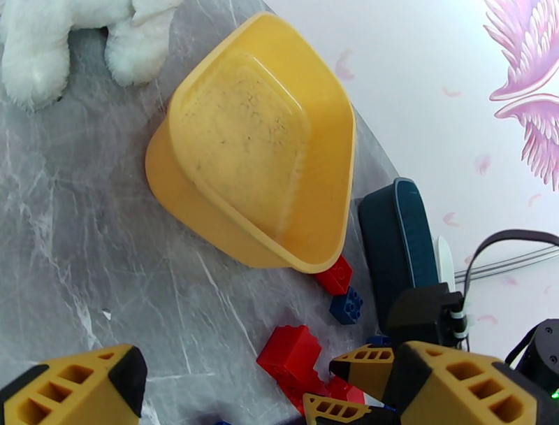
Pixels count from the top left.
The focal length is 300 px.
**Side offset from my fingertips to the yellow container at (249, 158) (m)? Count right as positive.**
-0.021

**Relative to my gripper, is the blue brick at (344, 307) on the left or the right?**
right

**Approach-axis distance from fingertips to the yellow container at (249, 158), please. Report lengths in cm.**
20.0

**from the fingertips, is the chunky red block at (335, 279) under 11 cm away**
No

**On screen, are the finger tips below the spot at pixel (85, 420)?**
No

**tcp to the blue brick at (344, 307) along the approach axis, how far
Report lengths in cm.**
15.8

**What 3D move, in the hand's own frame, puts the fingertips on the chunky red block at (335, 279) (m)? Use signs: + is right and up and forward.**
(0.062, -0.098, 0.164)

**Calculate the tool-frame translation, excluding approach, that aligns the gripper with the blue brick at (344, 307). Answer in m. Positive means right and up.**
(0.076, -0.132)

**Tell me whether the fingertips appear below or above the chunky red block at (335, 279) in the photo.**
Below

